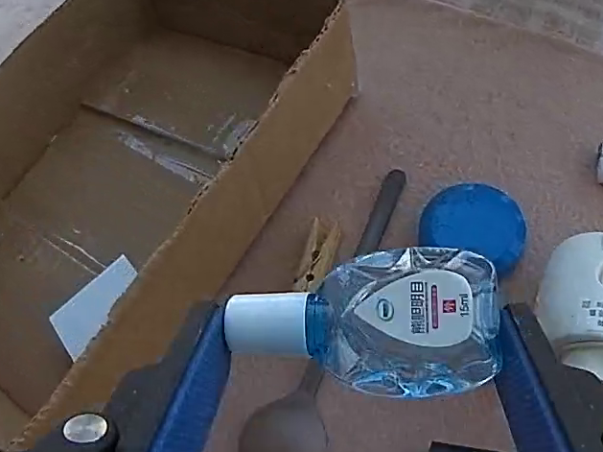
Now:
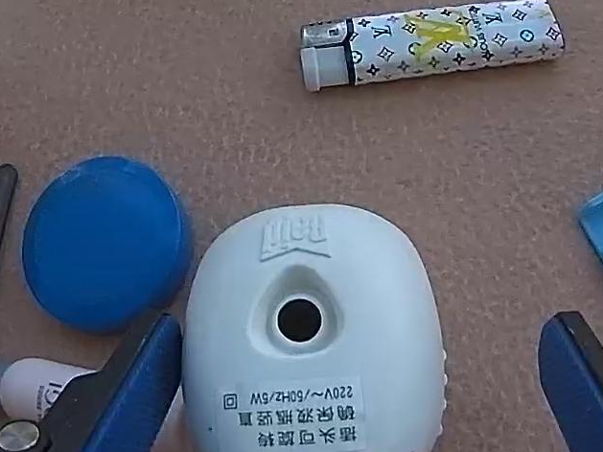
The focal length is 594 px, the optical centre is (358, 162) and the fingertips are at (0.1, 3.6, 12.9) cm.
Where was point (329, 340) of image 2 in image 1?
out of view
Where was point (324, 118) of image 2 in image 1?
out of view
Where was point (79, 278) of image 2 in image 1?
[461, 247]
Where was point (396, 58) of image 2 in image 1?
out of view
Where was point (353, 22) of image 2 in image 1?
out of view
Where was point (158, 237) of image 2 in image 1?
[514, 237]
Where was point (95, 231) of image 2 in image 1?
[473, 224]
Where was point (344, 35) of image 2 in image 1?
out of view
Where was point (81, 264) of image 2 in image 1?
[462, 240]
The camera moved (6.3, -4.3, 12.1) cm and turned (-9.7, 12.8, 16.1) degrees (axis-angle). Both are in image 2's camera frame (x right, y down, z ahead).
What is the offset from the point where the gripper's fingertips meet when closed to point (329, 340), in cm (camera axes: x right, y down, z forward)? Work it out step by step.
Same point in image 1: out of view, so can't triangulate
Estimated depth: about 10.1 cm
Right of the camera = (x - centre x) * depth / focal length = (329 - 358) * 10.1 / 594 = -0.5 cm
Down from the camera = (y - centre y) * depth / focal length = (340 - 162) * 10.1 / 594 = 3.0 cm
From the fingertips = (right, down, depth) - fingertips = (-0.5, 3.0, 10.1) - (0.1, 3.6, 12.9) = (-0.6, -0.6, -2.8) cm
Is that point where the fingertips would close? maybe
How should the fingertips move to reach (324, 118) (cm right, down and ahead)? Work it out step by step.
Same point in image 1: out of view, so can't triangulate
Estimated depth: about 17.6 cm
Right of the camera = (x - centre x) * depth / focal length = (324 - 358) * 17.6 / 594 = -1.0 cm
Down from the camera = (y - centre y) * depth / focal length = (118 - 162) * 17.6 / 594 = -1.3 cm
From the fingertips = (right, down, depth) - fingertips = (-1.0, -1.3, 17.6) - (0.1, 3.6, 12.9) = (-1.1, -4.9, 4.7) cm
Is that point where the fingertips would close? no
